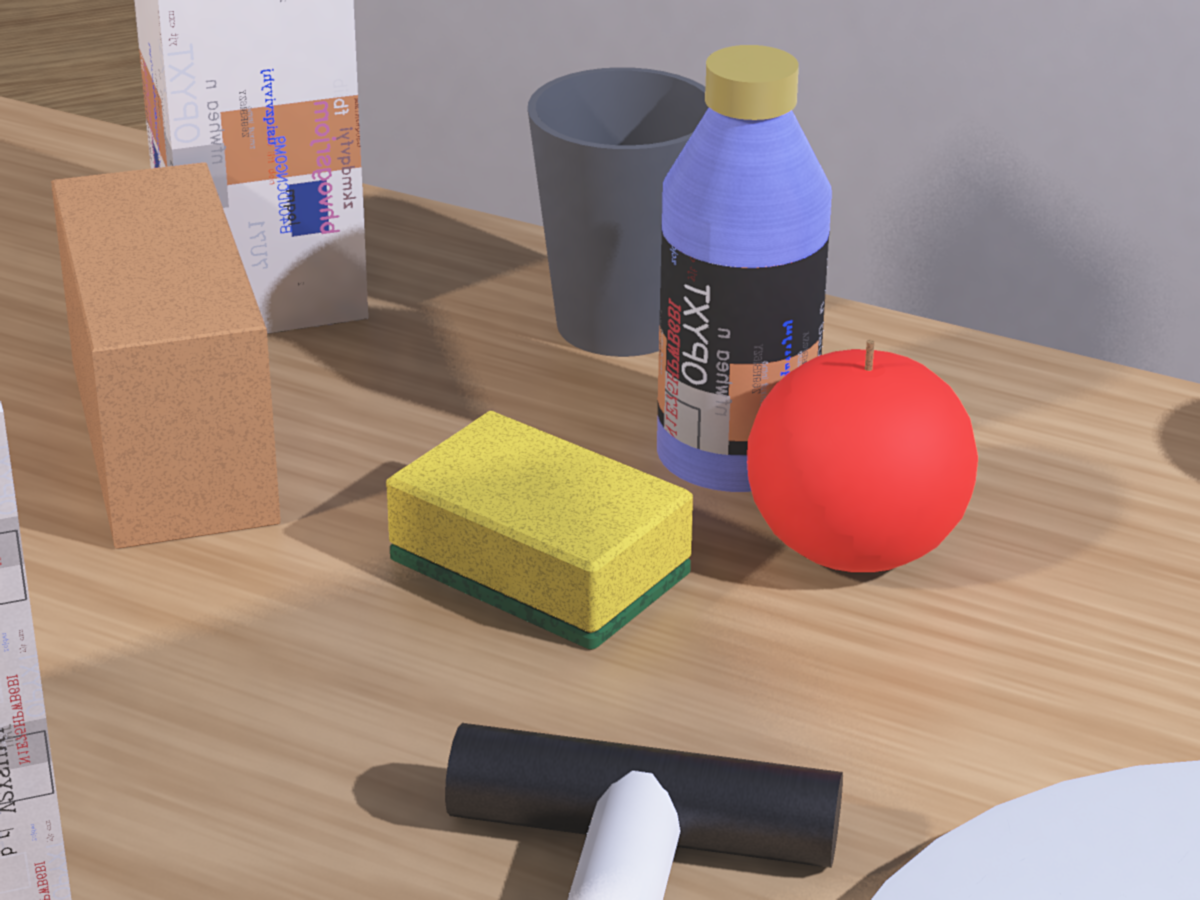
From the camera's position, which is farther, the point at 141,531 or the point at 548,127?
the point at 548,127

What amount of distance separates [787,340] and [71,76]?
1571mm

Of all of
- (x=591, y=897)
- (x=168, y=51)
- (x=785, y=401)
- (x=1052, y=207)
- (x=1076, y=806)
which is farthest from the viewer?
(x=1052, y=207)

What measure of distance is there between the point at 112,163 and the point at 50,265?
0.305ft

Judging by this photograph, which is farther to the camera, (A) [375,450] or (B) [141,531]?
(A) [375,450]

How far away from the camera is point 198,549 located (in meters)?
0.84

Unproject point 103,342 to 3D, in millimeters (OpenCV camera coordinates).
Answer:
(-158, -34, 806)

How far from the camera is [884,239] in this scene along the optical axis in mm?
1324

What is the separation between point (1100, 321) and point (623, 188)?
1.498 ft

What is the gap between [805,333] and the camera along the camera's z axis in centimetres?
85.2

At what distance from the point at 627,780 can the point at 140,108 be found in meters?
1.63

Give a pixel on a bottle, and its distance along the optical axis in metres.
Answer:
(738, 265), 0.829 metres

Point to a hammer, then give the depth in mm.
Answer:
[641,804], 698 mm

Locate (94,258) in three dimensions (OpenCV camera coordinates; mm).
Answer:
(-170, -65, 854)

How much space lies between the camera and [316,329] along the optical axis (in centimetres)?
96.9

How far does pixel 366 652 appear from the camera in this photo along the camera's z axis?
2.615 feet

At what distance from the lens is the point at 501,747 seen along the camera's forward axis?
71.6cm

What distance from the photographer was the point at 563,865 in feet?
2.34

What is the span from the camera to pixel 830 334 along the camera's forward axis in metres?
0.97
